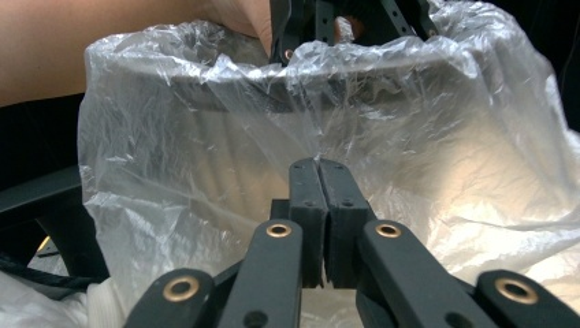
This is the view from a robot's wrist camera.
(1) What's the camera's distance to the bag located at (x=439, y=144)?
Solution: 15.6 centimetres
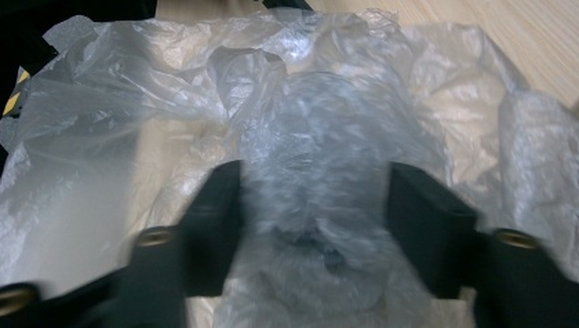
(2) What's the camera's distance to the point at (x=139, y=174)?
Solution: 15.5 centimetres
